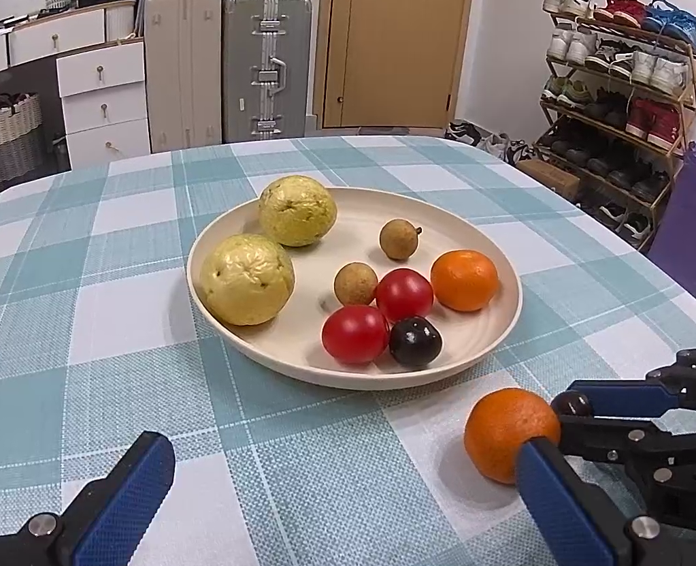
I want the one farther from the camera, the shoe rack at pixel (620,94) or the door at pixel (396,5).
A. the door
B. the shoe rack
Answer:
A
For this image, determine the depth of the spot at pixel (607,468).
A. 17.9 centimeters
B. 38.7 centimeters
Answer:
A
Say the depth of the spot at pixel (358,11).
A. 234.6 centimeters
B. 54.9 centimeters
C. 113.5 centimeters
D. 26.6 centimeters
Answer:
A
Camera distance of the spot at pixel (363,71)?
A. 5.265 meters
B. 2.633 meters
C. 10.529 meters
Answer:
B
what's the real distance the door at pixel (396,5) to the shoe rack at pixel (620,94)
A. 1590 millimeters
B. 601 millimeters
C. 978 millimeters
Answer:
A
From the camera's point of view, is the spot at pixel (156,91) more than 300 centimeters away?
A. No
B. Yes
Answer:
A
